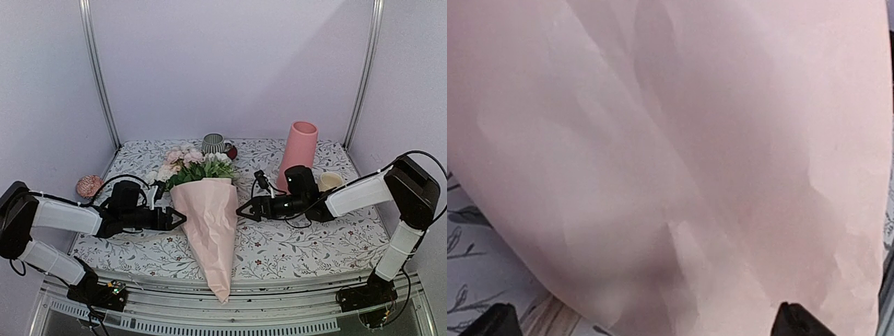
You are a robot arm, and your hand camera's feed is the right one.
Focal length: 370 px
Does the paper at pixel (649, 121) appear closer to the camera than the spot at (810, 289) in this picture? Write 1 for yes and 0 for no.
1
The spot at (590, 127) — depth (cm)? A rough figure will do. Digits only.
9
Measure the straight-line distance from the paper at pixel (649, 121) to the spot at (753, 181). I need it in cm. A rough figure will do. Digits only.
3
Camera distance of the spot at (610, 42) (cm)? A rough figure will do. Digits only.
8
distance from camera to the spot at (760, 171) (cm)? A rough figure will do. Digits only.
10
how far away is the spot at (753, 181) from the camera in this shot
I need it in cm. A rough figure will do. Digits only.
10
